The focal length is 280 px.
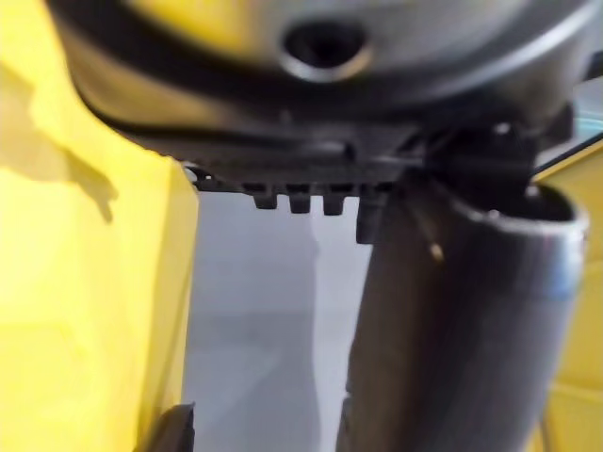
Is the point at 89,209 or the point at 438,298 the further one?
the point at 89,209

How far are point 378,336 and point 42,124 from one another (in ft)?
0.731

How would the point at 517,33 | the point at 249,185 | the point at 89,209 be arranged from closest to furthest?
the point at 517,33, the point at 249,185, the point at 89,209

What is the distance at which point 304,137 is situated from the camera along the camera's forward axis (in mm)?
48

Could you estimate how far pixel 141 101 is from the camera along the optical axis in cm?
4.5

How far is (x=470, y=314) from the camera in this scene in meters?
0.044

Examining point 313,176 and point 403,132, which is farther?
point 313,176

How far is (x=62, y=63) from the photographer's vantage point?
7.04 inches

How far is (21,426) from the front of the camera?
0.147 m

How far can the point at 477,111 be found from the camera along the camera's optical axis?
4.4 centimetres

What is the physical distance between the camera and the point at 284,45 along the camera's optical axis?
0.132 feet

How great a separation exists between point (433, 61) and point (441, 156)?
0.015 meters

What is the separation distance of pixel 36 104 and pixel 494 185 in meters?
0.233

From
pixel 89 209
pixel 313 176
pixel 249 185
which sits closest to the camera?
pixel 313 176

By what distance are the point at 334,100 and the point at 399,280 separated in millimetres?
34

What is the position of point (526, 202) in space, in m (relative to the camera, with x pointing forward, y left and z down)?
(0.046, -0.035, -0.007)

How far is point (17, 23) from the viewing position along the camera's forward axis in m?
0.140

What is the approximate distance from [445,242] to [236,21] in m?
0.044

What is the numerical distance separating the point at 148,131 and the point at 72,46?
0.015 meters

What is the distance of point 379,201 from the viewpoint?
9.4 cm

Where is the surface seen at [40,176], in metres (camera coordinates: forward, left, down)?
(0.163, 0.161, -0.040)

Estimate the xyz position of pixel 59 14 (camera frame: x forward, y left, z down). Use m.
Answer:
(0.038, 0.036, -0.033)

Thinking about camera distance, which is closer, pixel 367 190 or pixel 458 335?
pixel 458 335
